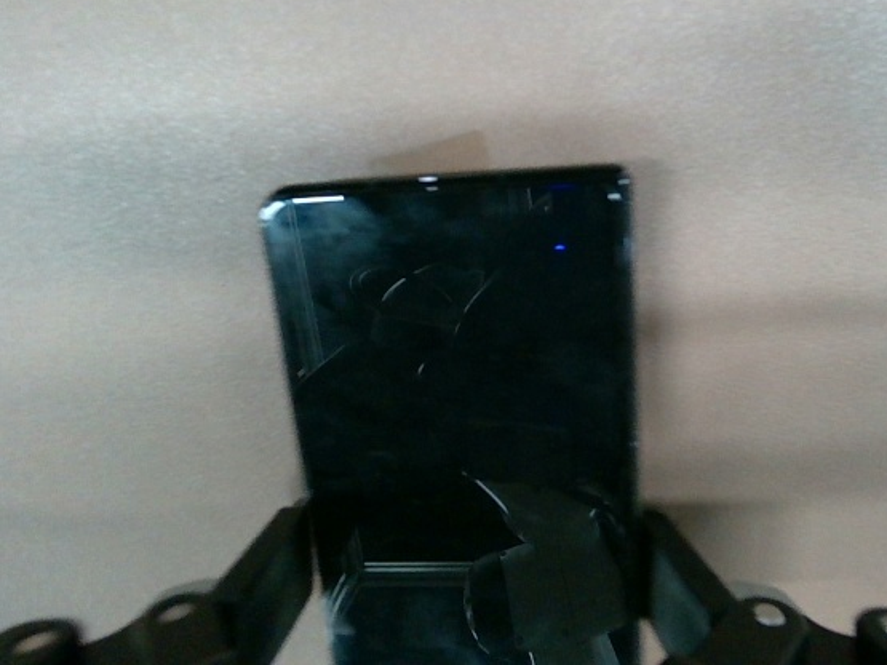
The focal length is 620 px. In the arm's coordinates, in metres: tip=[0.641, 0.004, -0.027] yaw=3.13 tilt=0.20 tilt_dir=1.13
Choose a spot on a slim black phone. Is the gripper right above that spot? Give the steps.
Slim black phone: pixel (465, 410)
Going straight down, the gripper lands at: (477, 522)
Offset right in the image ≈ 0.004 m
Offset up in the image ≈ 0.047 m
Image right, in the arm's axes = (cos(yaw), sin(yaw)) = (cos(3.13), sin(3.13)) = (-1.000, 0.012)
Image up, in the arm's axes = (-sin(yaw), cos(yaw)) = (-0.012, -1.000)
Move = offset right × image right + offset up × image up = 0.004 × (-1.000, 0.012) + 0.047 × (-0.012, -1.000) = (-0.005, -0.047) m
Goal = tip + move = (0.641, 0.004) + (-0.005, -0.047) = (0.636, -0.043) m
Length of the move = √((-0.005)² + (-0.047)²) = 0.047 m
Lined up (within 0.02 m)? 0.047 ≥ 0.02, so no
